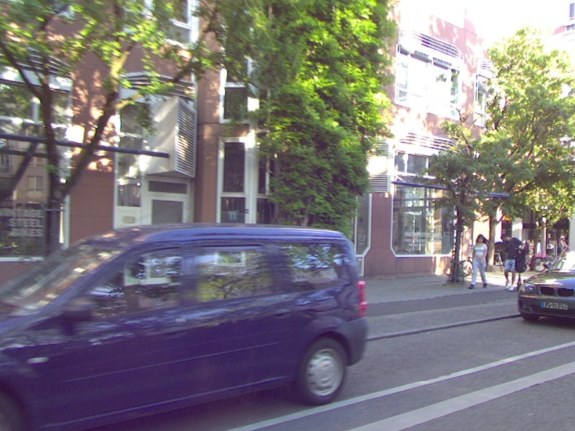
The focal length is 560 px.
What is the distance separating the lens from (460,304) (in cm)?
1173

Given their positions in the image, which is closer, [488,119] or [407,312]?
[407,312]

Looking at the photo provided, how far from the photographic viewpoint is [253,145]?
13831 millimetres

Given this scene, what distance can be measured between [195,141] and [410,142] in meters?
8.71

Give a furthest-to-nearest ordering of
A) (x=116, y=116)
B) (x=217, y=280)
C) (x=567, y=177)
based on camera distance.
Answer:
(x=567, y=177)
(x=116, y=116)
(x=217, y=280)

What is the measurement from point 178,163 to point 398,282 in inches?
307

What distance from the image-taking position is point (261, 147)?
13673mm

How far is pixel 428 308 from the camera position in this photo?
11023 millimetres

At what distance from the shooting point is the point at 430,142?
67.6 ft

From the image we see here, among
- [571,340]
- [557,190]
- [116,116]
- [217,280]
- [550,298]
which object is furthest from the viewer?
[557,190]

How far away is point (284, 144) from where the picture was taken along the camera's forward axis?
1363 cm

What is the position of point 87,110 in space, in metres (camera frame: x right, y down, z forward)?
(-4.51, -2.29, 12.69)

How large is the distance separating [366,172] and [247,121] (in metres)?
3.59

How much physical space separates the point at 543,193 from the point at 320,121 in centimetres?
1971

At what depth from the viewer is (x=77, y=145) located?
11.3 meters

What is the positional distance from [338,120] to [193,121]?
12.1 ft

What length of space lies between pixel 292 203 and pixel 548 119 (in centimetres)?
1349

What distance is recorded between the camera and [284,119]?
44.9ft

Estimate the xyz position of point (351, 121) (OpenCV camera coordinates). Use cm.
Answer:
(167, -240, 1483)

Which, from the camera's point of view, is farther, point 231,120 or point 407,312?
point 231,120

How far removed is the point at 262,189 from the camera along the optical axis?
45.9ft

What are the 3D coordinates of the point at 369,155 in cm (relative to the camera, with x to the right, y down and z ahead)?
(251, -176, 1722)
